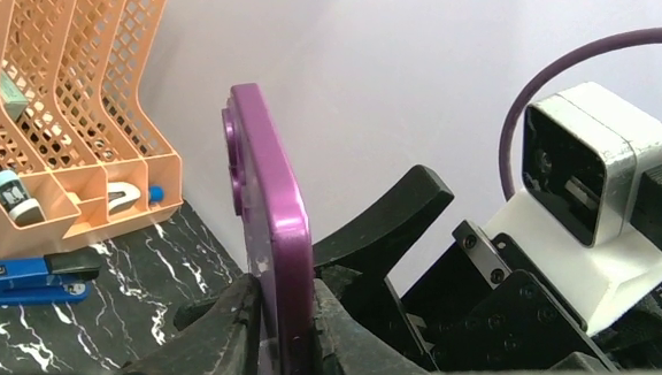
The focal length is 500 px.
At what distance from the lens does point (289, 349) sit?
109 millimetres

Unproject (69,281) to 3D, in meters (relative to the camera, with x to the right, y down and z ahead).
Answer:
(-0.298, 0.106, 0.534)

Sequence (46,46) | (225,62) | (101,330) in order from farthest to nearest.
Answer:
(225,62) > (46,46) > (101,330)

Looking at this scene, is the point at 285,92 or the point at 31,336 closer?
the point at 31,336

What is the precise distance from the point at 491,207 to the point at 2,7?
0.664m

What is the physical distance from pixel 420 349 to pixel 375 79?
2.024ft

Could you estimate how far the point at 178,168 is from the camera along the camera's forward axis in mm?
763

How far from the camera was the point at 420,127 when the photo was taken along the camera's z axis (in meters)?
0.755

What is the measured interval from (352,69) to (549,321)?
655 millimetres

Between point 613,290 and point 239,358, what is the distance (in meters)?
0.133

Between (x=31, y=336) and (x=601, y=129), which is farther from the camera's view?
(x=31, y=336)

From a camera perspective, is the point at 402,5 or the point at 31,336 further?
the point at 402,5

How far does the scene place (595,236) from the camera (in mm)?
168

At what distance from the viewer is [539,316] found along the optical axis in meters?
0.165

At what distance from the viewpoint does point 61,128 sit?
0.668 meters

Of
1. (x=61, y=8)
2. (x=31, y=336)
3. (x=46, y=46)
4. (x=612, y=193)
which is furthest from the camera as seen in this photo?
(x=61, y=8)

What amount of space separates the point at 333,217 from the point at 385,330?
1.981ft

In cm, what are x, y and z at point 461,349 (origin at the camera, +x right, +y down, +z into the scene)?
(4.8, 6.0, 18.3)

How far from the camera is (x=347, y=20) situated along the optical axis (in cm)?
77.1

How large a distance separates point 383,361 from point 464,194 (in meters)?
0.689

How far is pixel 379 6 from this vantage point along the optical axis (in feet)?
2.474

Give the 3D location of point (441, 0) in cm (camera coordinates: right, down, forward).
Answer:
(15.2, -25.8, 72.7)

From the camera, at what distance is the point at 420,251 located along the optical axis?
77.4 cm
